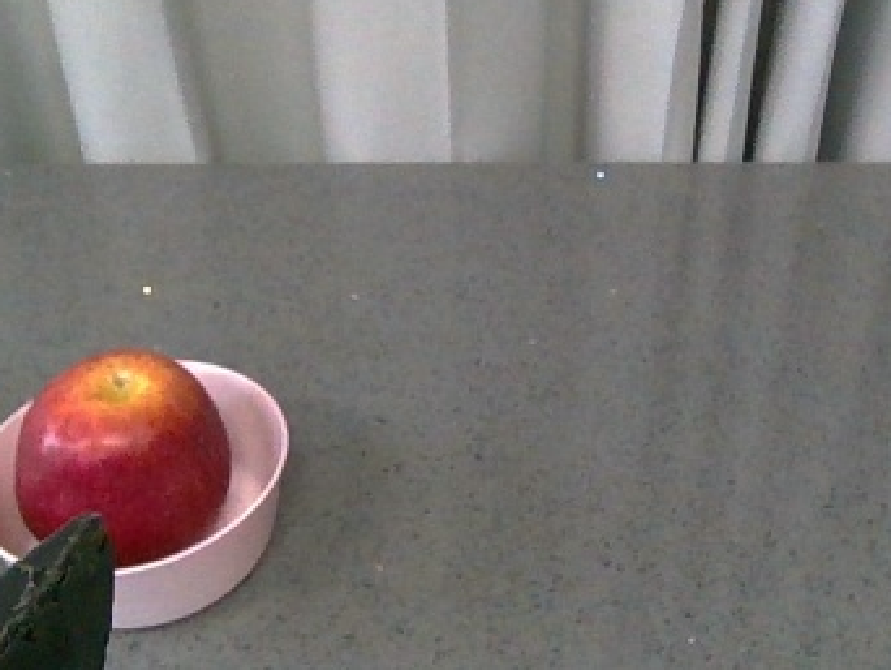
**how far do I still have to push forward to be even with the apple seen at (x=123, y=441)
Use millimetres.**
approximately 216mm

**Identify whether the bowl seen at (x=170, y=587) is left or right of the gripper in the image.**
left

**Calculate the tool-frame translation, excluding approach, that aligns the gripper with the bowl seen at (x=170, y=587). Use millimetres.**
left 111mm; down 200mm

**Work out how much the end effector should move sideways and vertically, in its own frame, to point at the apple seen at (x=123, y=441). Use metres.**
left 0.126m; down 0.152m

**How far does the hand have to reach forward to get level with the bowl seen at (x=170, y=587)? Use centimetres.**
approximately 19.4cm

